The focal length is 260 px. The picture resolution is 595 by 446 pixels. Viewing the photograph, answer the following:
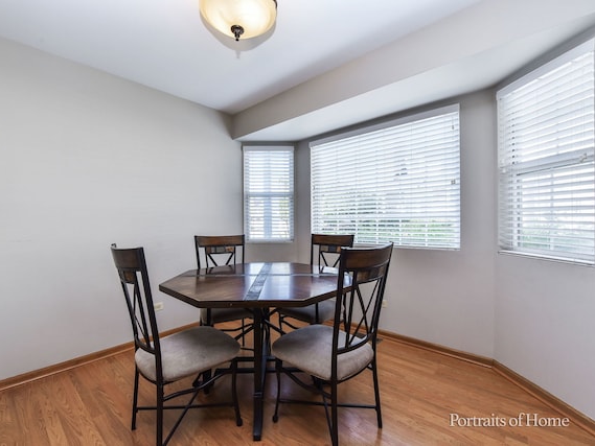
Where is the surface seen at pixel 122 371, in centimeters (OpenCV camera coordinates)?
(-141, 119, 209)

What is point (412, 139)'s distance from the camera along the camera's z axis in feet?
8.35

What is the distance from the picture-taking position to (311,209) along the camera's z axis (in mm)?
3367

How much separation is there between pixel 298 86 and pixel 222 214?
1.69 metres

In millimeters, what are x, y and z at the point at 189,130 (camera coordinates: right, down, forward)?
(-1220, -1053, 2952)

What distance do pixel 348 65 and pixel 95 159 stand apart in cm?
234

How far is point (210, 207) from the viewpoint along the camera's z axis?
3.14 metres

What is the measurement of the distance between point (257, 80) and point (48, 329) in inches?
109

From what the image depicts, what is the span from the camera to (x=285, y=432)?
149cm

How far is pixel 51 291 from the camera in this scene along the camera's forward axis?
2052mm

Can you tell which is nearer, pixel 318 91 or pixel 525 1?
pixel 525 1

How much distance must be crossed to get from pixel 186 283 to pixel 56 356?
1.40m

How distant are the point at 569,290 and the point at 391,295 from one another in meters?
1.30

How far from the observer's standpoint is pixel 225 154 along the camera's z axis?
329 cm

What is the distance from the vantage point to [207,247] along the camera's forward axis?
2.55 meters

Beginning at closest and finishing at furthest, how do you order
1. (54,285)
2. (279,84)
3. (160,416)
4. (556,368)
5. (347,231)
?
(160,416) < (556,368) < (54,285) < (279,84) < (347,231)

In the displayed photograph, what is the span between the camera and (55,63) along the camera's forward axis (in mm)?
2084

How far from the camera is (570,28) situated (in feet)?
4.86

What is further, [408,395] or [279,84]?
[279,84]

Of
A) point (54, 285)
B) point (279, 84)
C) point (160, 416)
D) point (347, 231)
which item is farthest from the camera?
point (347, 231)

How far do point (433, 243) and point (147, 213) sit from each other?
275 centimetres

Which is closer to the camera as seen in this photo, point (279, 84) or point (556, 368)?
point (556, 368)

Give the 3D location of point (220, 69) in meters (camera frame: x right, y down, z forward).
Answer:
(-0.69, -1.36, 2.32)
